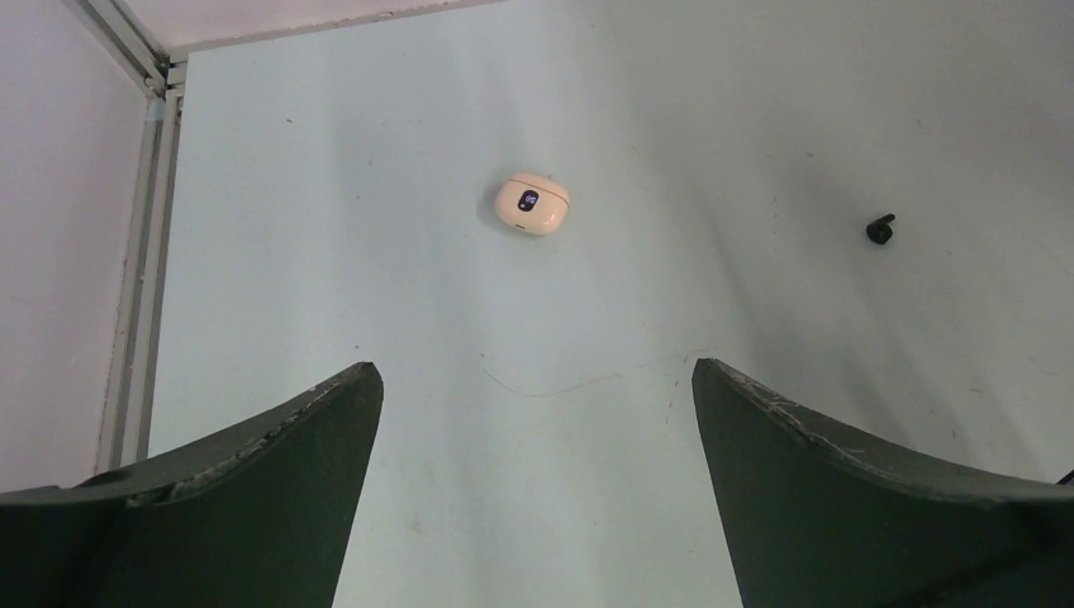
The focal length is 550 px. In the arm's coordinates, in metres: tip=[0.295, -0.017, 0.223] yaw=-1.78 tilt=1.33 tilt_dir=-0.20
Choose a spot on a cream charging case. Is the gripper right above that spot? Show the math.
Cream charging case: at (535, 199)
Going straight down, the gripper lands at: (555, 486)
Gap right in the image ≈ -0.011 m
Gap up in the image ≈ 0.202 m
Image right, in the arm's axes = (cos(yaw), sin(yaw)) = (cos(-1.78), sin(-1.78)) = (-0.208, -0.978)
Image up, in the arm's axes = (-sin(yaw), cos(yaw)) = (0.978, -0.208)
Move = gap right × image right + gap up × image up = -0.011 × (-0.208, -0.978) + 0.202 × (0.978, -0.208) = (0.200, -0.031) m
Goal = tip + move = (0.295, -0.017) + (0.200, -0.031) = (0.495, -0.048) m
Length of the move = √(0.200² + (-0.031)²) = 0.202 m
Lined up (within 0.02 m)? 0.202 ≥ 0.02, so no
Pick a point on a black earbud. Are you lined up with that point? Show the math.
Black earbud: at (878, 231)
Going straight down, the gripper lands at: (555, 486)
Gap right in the image ≈ 0.248 m
Gap up in the image ≈ 0.180 m
Image right, in the arm's axes = (cos(yaw), sin(yaw)) = (cos(-1.78), sin(-1.78)) = (-0.208, -0.978)
Image up, in the arm's axes = (-sin(yaw), cos(yaw)) = (0.978, -0.208)
Move = gap right × image right + gap up × image up = 0.248 × (-0.208, -0.978) + 0.180 × (0.978, -0.208) = (0.124, -0.280) m
Goal = tip + move = (0.295, -0.017) + (0.124, -0.280) = (0.419, -0.297) m
Length of the move = √(0.124² + (-0.280)²) = 0.306 m
Lined up (within 0.02 m)? 0.306 ≥ 0.02, so no
